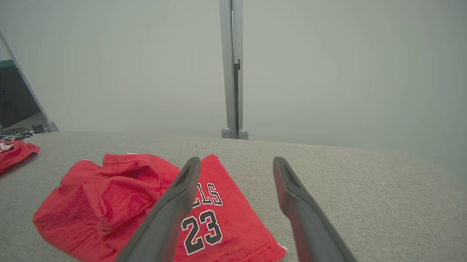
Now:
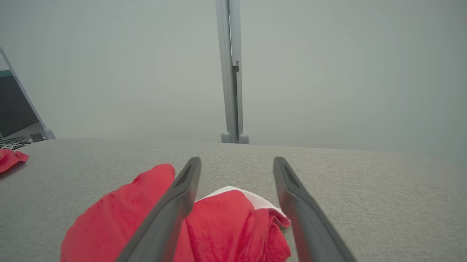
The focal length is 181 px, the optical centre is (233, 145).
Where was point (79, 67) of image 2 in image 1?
[83, 61]
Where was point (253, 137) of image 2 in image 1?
[252, 132]
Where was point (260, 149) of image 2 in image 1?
[259, 145]
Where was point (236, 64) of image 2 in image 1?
[238, 62]
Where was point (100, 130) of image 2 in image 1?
[102, 123]
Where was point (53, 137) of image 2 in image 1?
[56, 130]
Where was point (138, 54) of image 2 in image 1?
[142, 50]
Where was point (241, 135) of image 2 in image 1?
[241, 131]
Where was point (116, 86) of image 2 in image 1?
[120, 80]
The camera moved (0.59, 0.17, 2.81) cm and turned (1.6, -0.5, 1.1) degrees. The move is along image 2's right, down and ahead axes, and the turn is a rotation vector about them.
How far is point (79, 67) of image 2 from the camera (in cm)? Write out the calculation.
In image 1: (83, 61)
Lens distortion: small
Without the rotation = (83, 61) rotated by (-1.6, 0.5, -1.1) degrees = (86, 70)
Shift in x = 86 - 79 = 7 px, too small to triangulate
Depth ≈ 71.0 cm
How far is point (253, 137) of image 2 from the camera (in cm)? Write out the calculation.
In image 1: (252, 132)
Lens distortion: small
Without the rotation = (252, 132) rotated by (-1.6, 0.5, -1.1) degrees = (253, 137)
Shift in x = 253 - 253 = 0 px, too small to triangulate
Depth ≈ 71.7 cm
